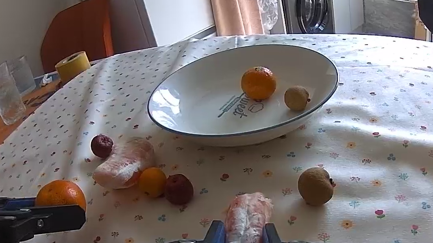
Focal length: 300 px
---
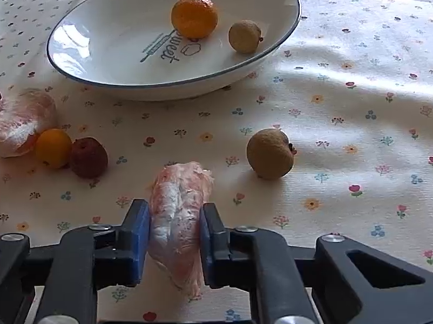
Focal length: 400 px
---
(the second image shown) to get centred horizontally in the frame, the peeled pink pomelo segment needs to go right.
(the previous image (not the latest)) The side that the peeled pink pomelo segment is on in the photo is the left.
